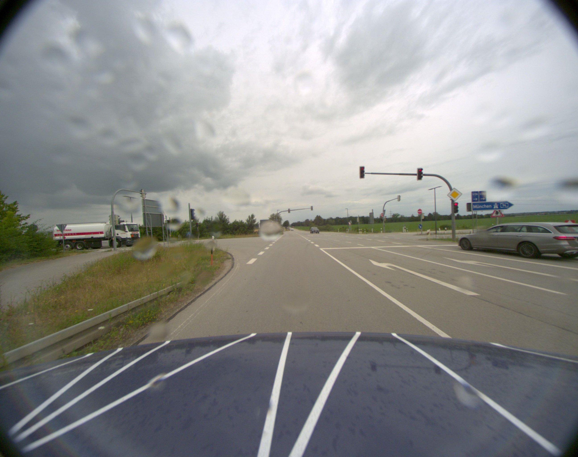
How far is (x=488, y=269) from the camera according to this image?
7.06 m

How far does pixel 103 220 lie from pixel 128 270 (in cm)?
2342

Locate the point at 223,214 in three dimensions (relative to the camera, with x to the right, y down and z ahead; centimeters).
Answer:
(-1740, -439, 5334)

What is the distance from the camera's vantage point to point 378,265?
8341mm

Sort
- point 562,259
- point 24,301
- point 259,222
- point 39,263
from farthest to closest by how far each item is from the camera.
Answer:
point 259,222 → point 39,263 → point 562,259 → point 24,301

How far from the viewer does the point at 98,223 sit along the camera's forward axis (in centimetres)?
2416

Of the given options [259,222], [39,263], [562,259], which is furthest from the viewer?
[259,222]

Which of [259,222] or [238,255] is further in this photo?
[259,222]

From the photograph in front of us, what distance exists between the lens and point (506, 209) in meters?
17.1

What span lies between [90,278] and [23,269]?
8498mm

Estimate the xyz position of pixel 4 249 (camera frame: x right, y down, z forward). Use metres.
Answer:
(-16.93, 1.12, 12.03)

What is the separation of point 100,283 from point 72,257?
48.2 ft

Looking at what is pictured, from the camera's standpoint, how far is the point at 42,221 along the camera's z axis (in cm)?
1452

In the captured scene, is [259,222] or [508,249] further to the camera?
[259,222]

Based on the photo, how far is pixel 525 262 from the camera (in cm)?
822

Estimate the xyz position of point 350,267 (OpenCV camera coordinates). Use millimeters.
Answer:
(2388, 1454, 8010)

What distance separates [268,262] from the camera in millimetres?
9830

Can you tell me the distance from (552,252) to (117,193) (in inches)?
1145

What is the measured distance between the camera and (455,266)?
7.86 m

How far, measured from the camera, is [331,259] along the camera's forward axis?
1001cm

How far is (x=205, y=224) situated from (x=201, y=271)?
41.1 meters

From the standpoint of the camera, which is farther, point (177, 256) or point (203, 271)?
point (177, 256)

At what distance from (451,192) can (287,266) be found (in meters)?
17.1
